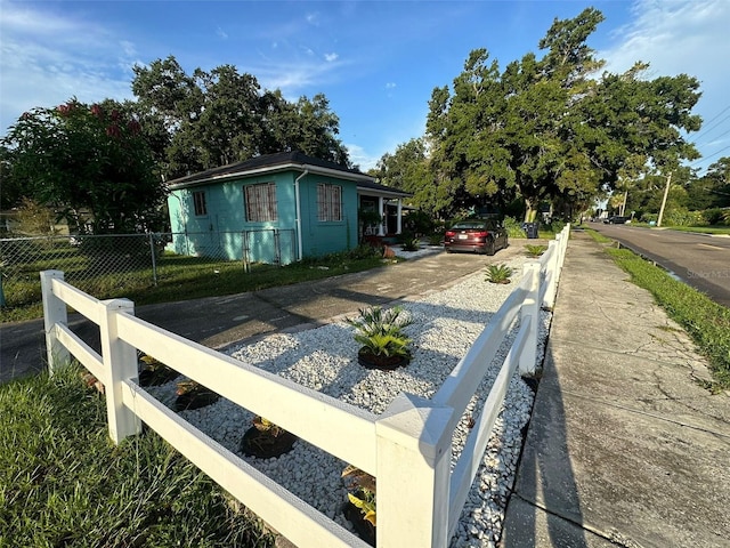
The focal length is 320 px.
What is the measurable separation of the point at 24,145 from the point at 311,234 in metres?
6.87

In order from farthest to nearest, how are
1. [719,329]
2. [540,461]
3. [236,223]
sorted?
1. [236,223]
2. [719,329]
3. [540,461]

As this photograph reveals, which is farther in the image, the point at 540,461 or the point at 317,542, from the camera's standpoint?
the point at 540,461

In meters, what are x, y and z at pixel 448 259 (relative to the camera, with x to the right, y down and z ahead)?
(3.04, -0.52, 11.73)

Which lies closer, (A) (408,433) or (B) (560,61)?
(A) (408,433)

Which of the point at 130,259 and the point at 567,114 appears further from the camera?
the point at 567,114

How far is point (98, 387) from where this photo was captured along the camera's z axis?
8.56ft

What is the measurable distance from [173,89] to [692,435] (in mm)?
31332

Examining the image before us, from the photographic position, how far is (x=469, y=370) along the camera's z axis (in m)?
1.24

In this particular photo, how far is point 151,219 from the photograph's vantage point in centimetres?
877

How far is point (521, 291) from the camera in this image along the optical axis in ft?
9.34

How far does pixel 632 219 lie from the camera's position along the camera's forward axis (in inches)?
2717

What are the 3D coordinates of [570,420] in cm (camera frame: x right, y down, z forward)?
(153, 109, 241)

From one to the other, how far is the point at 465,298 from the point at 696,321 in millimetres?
3139

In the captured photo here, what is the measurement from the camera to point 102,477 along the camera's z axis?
1.76m

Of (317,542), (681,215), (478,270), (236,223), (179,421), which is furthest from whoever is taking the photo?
(681,215)

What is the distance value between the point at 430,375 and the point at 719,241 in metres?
25.0

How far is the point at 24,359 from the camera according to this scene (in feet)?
11.6

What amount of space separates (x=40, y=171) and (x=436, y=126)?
2303 centimetres

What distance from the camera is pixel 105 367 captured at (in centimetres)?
204

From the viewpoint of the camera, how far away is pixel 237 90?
24641 millimetres

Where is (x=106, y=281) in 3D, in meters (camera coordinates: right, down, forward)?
(-5.60, 0.16, 7.02)

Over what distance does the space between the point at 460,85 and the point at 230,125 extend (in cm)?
1666
